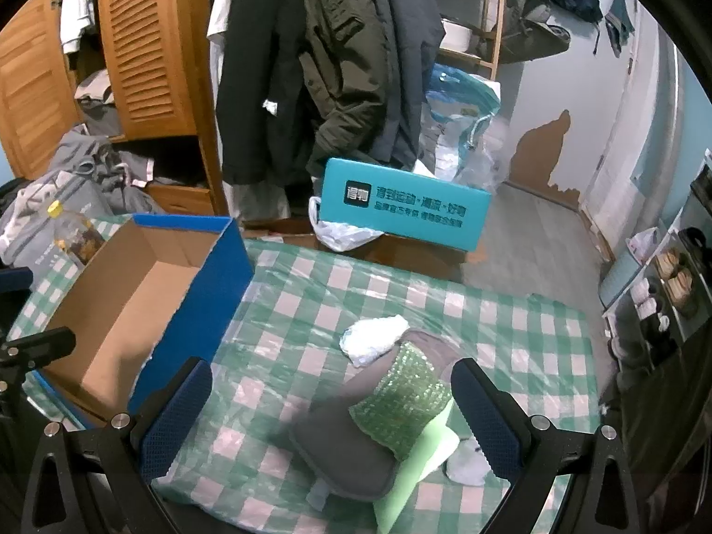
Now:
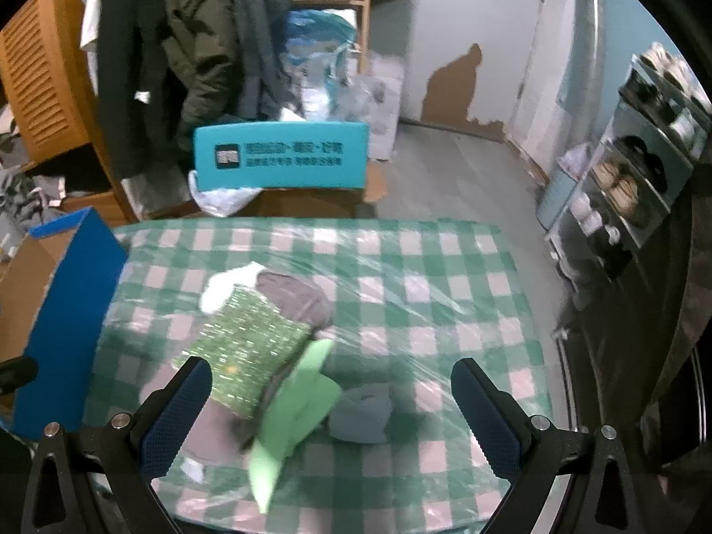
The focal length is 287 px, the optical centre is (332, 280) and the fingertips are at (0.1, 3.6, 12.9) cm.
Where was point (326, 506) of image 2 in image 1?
out of view
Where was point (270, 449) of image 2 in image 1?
[401, 487]
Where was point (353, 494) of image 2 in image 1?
[452, 526]
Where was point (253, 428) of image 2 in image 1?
[397, 469]
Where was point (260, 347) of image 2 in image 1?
[423, 402]
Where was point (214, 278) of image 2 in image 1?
[360, 322]
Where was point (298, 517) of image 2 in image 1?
out of view
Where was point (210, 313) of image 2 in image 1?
[358, 357]
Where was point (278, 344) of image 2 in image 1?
[435, 400]
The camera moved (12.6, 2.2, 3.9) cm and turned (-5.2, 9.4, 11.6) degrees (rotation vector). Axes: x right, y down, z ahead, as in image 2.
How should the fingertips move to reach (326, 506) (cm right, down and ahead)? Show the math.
In image 1: out of view, so can't triangulate
Depth by eye ≈ 20.4 cm
Right of the camera ≈ -0.5 cm
Down from the camera ≈ 20.9 cm
From the fingertips = (right, down, depth) - fingertips = (-0.5, 20.9, 20.4) - (0.1, 3.6, 12.9) = (-0.6, 17.3, 7.5) cm
Would the fingertips close on that exact spot? no
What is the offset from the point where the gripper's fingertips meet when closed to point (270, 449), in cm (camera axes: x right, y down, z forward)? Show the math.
In image 1: (401, 487)
Lens distortion: too large to triangulate
Depth by eye ≈ 21.8 cm
Right of the camera ≈ -5.5 cm
Down from the camera ≈ 15.0 cm
From the fingertips = (right, down, depth) - fingertips = (-5.5, 15.0, 21.8) - (0.1, 3.6, 12.9) = (-5.6, 11.4, 8.9) cm
Would the fingertips close on that exact spot? no
